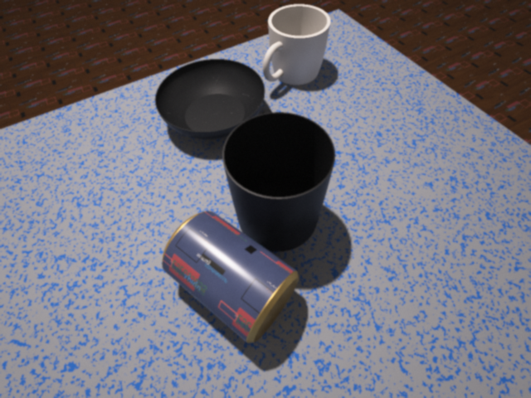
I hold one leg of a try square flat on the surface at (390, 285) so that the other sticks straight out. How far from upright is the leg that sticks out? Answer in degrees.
0
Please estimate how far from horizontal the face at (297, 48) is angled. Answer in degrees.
89
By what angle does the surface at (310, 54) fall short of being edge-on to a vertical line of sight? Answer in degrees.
3
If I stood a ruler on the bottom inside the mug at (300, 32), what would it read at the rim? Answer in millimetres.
75
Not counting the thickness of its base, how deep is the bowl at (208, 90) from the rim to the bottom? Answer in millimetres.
38
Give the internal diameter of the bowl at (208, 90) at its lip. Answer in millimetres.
147
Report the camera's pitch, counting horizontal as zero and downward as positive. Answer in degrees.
58
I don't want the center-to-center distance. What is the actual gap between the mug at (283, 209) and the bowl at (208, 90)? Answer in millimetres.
35
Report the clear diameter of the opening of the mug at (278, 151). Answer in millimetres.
95
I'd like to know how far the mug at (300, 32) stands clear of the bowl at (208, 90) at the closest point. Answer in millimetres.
9
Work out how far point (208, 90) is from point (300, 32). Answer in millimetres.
175
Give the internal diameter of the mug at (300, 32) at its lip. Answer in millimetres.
79
